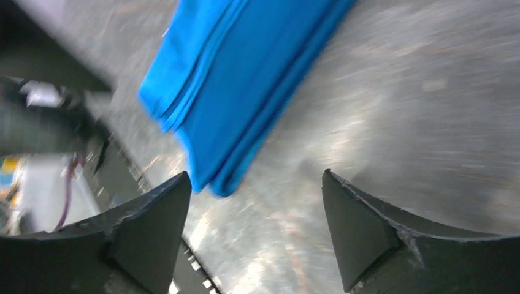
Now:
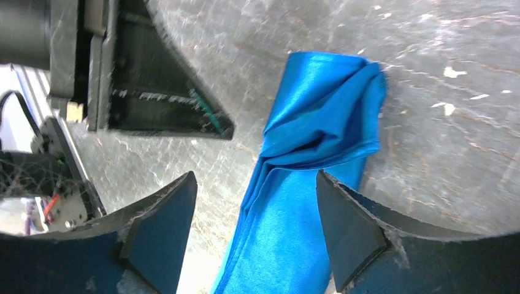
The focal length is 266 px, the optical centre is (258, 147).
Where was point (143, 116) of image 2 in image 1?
moved
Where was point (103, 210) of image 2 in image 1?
[115, 134]
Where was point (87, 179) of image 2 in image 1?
[100, 116]
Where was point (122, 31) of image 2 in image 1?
out of view
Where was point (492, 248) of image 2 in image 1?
on the gripper
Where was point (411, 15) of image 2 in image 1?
out of view
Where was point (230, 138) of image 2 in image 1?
moved
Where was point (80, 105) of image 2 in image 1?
moved
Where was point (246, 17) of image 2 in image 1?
out of view
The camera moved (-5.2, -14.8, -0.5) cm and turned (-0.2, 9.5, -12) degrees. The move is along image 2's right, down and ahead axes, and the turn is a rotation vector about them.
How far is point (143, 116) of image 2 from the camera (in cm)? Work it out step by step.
In image 1: it moved, so can't triangulate
Depth by eye ≈ 15.5 cm
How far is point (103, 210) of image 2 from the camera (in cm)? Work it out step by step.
In image 1: (115, 134)
Lens distortion: small
Corrected for the turn = (115, 134) rotated by (0.2, -9.5, 12) degrees = (59, 94)
Disparity in y = 94 - 210 = -116 px
Pixels from centre = 94 - 147 = -53 px
Depth = (focal length × move down - pixels from centre × move ahead) / disparity = (266 × (-14.8) - (-53) × (-0.5)) / (-116) = (-3936.8 - 26.5) / (-116) = -3963.3 / (-116) = 34.2 cm
